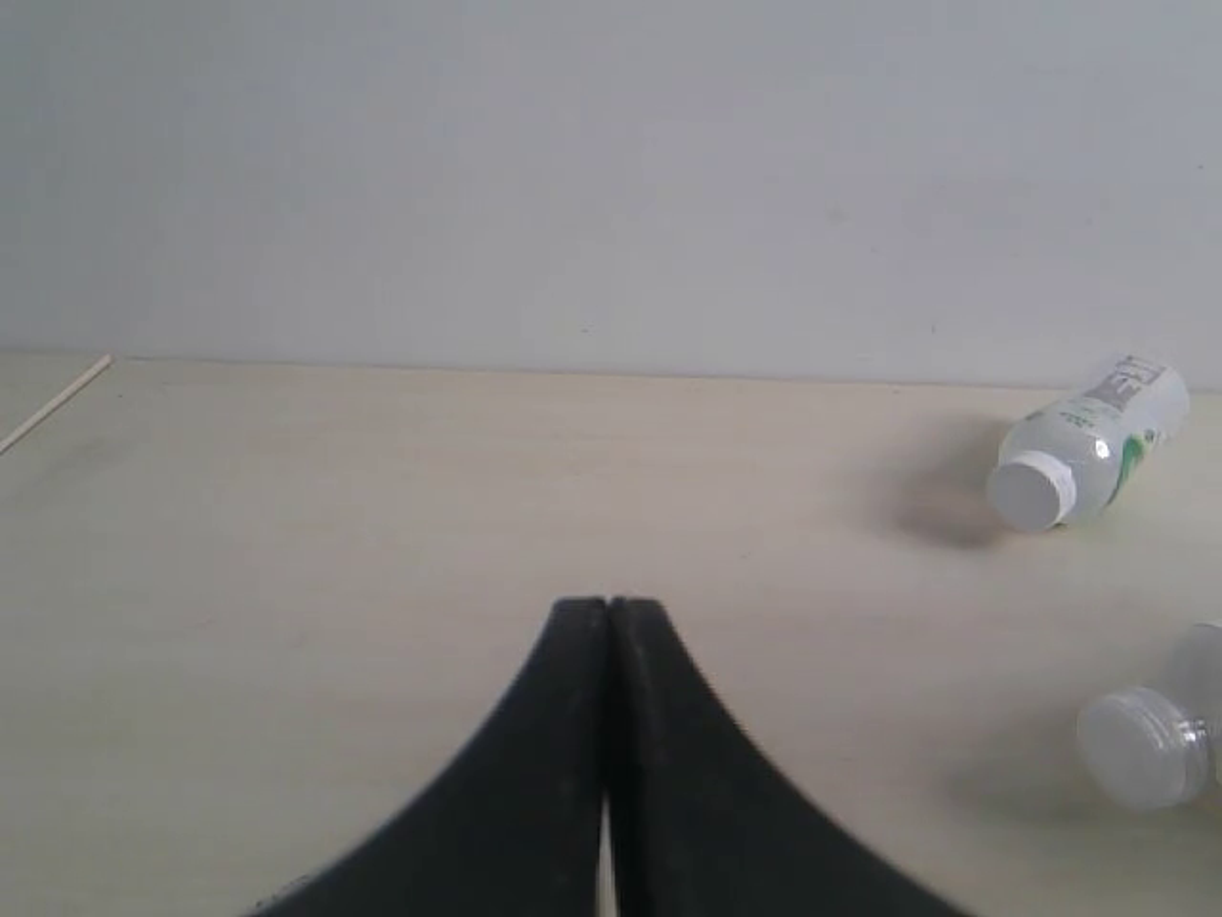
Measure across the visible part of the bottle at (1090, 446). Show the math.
Real span ~ 5.7 cm
Endpoints: (1059, 399), (1119, 490)
Span in the image = sqrt((1119 - 1059)**2 + (490 - 399)**2) = 109 px
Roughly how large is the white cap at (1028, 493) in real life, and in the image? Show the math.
Real span ~ 4.2 cm
Endpoints: (1003, 519), (1061, 461)
Span in the image = sqrt((1061 - 1003)**2 + (519 - 461)**2) = 82 px
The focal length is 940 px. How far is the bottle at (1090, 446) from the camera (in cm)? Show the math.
Depth = focal length * real span / span in the image = 940 * 5.7 / 109 = 49.2 cm
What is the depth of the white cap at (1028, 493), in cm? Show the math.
Depth = focal length * real span / span in the image = 940 * 4.2 / 82 = 48.1 cm
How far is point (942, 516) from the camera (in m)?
0.538
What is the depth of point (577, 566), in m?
0.489
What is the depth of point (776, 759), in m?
0.377
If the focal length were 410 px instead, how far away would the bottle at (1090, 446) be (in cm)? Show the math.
Depth = focal length * real span / span in the image = 410 * 5.7 / 109 = 21.4 cm
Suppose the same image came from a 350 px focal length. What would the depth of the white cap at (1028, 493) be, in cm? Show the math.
Depth = focal length * real span / span in the image = 350 * 4.2 / 82 = 17.9 cm
